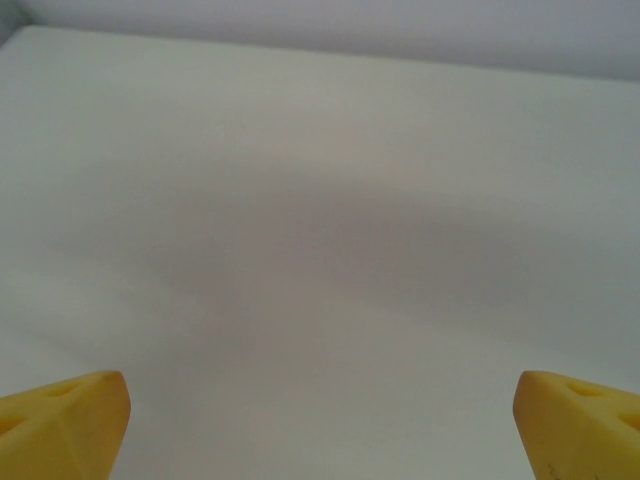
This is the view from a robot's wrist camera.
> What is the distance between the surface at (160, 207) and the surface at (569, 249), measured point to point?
37.2 cm
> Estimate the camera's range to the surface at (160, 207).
40.1 cm
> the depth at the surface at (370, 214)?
34.7 cm
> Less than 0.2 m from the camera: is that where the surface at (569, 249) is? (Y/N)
N
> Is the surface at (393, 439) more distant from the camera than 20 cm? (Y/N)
Y
